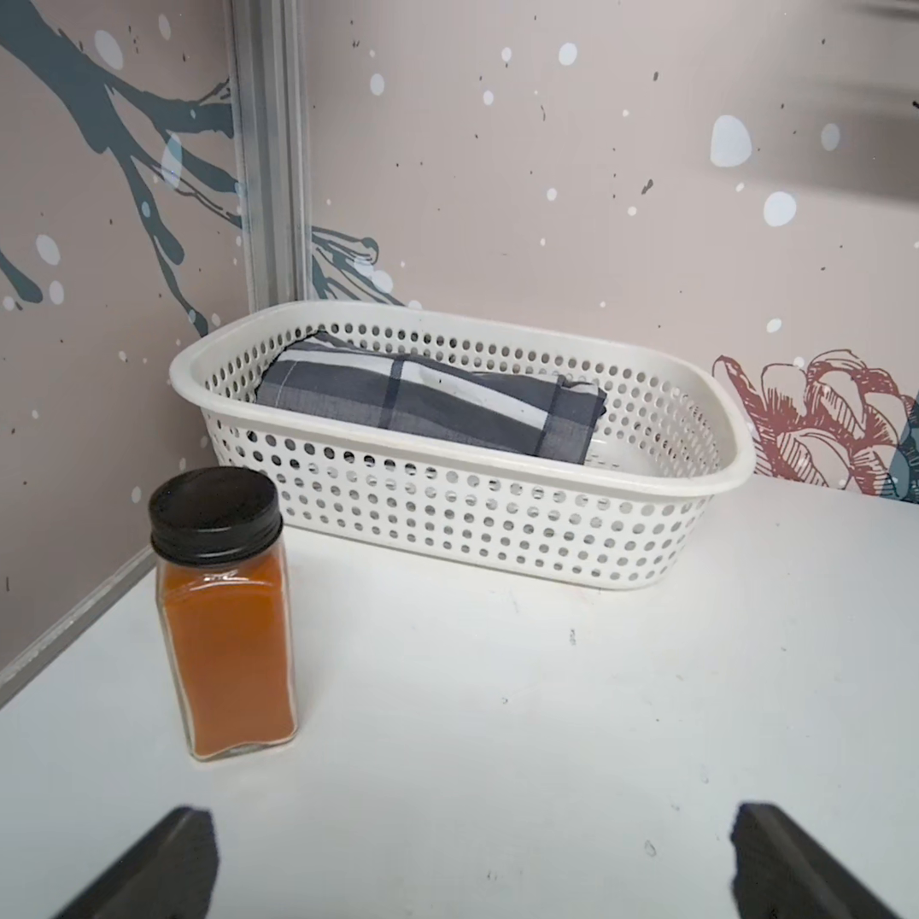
the basket at column 466, row 523 → the orange spice jar at column 227, row 621 length: 15.5cm
the orange spice jar at column 227, row 621 long side: 11.0cm
the pillowcase at column 428, row 403/the orange spice jar at column 227, row 621 closer to camera: The orange spice jar
